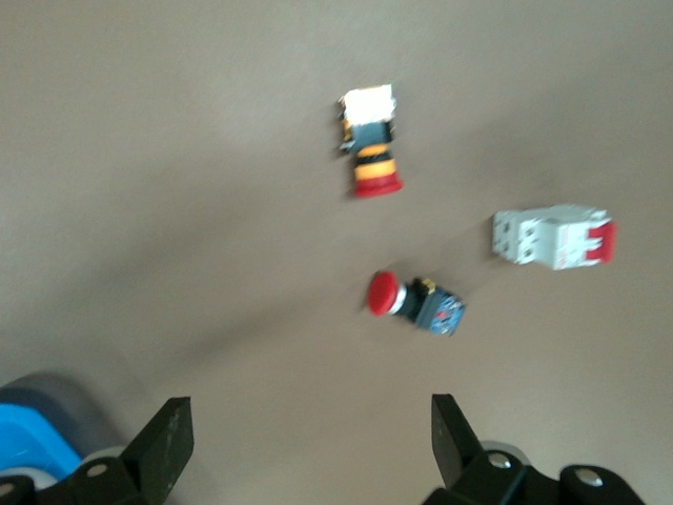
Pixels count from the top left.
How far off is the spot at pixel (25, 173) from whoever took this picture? 284mm
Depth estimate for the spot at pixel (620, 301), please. 419mm
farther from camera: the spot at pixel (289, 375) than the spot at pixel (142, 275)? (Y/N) Y
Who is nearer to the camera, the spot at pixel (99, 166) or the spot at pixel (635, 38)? The spot at pixel (99, 166)
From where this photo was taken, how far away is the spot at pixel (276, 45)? 292mm
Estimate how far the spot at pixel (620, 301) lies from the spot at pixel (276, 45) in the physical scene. 413mm
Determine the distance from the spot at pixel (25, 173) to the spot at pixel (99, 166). 49mm
